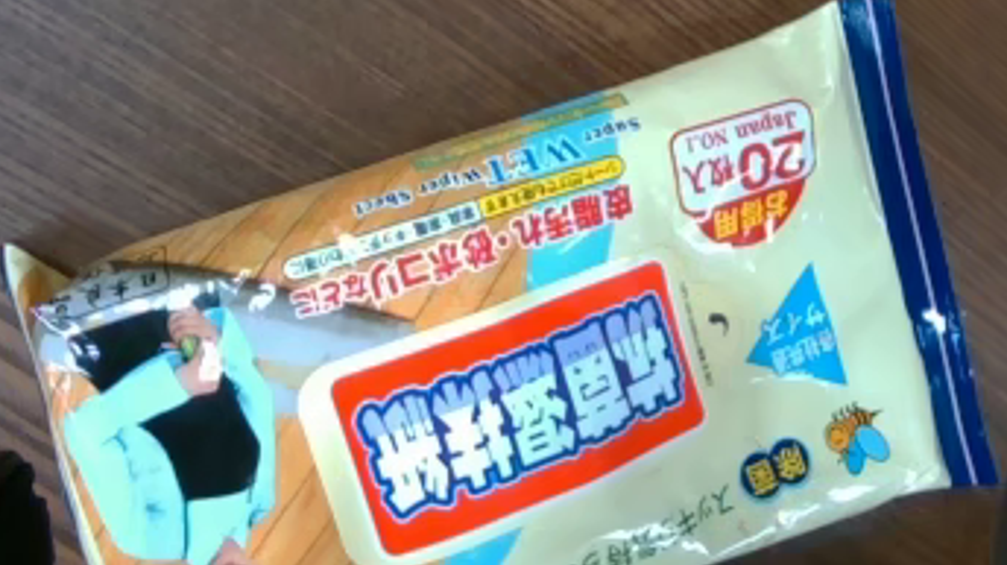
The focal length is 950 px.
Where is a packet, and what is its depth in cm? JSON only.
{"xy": [557, 358], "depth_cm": 21.7}
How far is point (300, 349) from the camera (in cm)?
20.3
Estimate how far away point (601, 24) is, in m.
0.25
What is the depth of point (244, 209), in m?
0.22
